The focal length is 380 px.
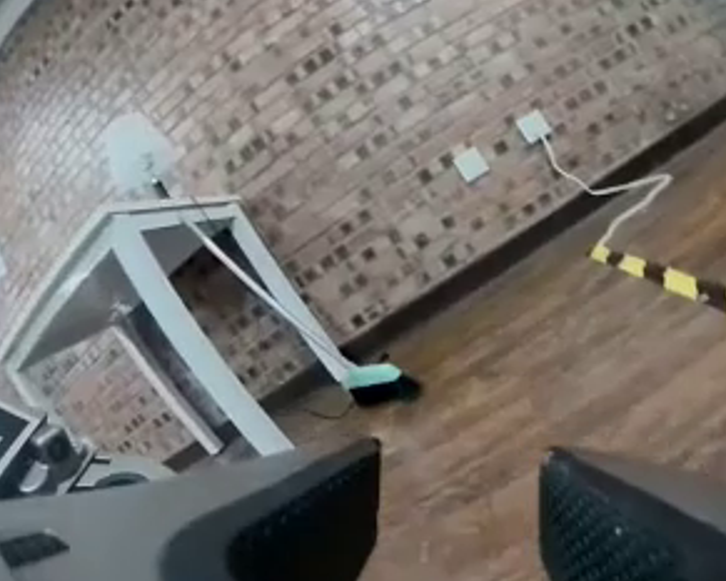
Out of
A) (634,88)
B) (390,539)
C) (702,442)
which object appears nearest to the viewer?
(702,442)

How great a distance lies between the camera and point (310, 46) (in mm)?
1176

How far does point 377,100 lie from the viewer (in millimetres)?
1178

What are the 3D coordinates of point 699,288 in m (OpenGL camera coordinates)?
(0.518, -0.008, -0.437)

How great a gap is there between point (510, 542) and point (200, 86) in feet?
5.160

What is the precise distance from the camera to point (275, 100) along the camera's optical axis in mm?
1245

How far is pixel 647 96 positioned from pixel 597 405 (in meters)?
1.203

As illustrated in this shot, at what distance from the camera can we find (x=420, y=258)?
1.279 metres

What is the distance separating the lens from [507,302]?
98.3 cm

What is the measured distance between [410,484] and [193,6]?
5.531ft

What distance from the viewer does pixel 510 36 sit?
3.376 ft

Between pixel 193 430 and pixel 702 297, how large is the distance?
1.780m

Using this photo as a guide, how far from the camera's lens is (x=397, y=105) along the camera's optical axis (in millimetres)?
1169

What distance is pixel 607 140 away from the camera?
1.040 m

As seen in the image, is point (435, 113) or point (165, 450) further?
point (165, 450)

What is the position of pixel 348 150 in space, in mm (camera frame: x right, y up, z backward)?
(-63, 467, -1239)

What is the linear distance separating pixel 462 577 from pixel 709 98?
5.368ft

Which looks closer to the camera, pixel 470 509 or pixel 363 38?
pixel 470 509

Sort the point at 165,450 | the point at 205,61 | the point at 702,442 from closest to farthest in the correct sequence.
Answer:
the point at 702,442 → the point at 205,61 → the point at 165,450

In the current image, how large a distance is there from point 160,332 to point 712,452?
5.691ft

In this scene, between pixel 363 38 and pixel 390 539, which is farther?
pixel 363 38

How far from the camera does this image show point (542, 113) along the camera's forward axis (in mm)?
1071

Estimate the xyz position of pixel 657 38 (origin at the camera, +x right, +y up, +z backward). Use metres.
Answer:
(1.005, 0.914, -0.895)
